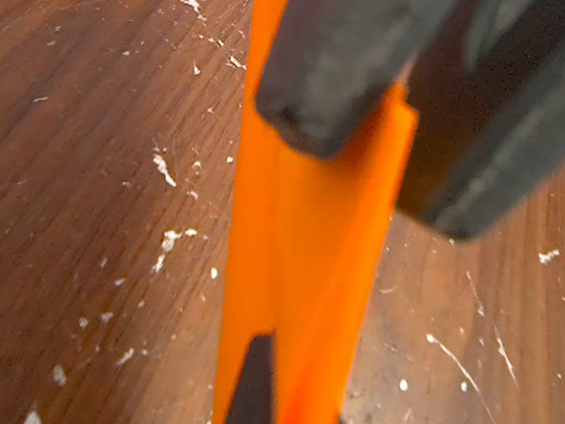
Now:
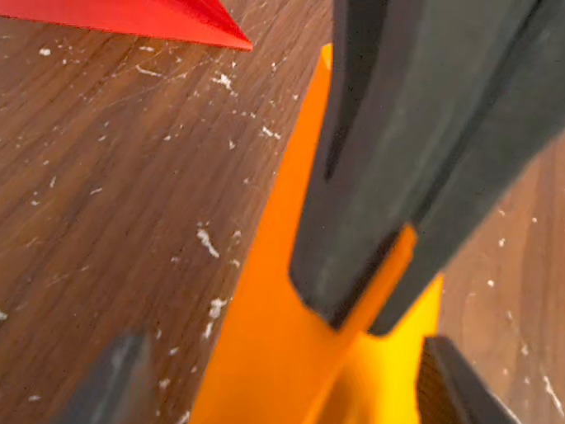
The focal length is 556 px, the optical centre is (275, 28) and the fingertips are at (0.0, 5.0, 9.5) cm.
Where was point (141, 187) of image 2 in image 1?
[92, 102]
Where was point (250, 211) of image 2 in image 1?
[212, 142]
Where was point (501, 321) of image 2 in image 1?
[460, 280]
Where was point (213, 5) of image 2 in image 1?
out of view
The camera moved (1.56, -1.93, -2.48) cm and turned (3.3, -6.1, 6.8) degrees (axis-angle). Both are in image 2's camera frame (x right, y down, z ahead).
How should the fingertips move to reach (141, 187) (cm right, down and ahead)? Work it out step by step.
Same point in image 1: (92, 102)
Lens distortion: small, but non-square pixels can throw off triangulation
Depth ~ 24.2 cm
Right of the camera ~ -5.8 cm
Down from the camera ~ 6.4 cm
From the fingertips = (right, down, depth) - fingertips = (-5.8, 6.4, 24.2) - (0.0, 5.0, 9.5) = (-5.8, 1.4, 14.7) cm
Would the fingertips close on that exact spot? no
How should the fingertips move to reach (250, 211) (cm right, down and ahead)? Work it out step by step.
Same point in image 1: (212, 142)
Lens distortion: small
With the camera's turn undone = (212, 142) rotated by (-3.3, 6.1, -6.8) degrees = (287, 178)
Shift in x = 287 - 250 = 37 px
Pixels from centre = 287 - 275 = 12 px
Depth = (focal length * move right - pixels from centre * move ahead) / shift = (556 * 1.56 - 12 * (-2.48)) / 37 = (867.36 - (-29.76)) / 37 = 897.12 / 37 = 24.2 cm
Right of the camera ~ -1.1 cm
Down from the camera ~ 7.4 cm
From the fingertips = (right, down, depth) - fingertips = (-1.1, 7.4, 24.2) - (0.0, 5.0, 9.5) = (-1.1, 2.4, 14.7) cm
Would the fingertips close on that exact spot? no
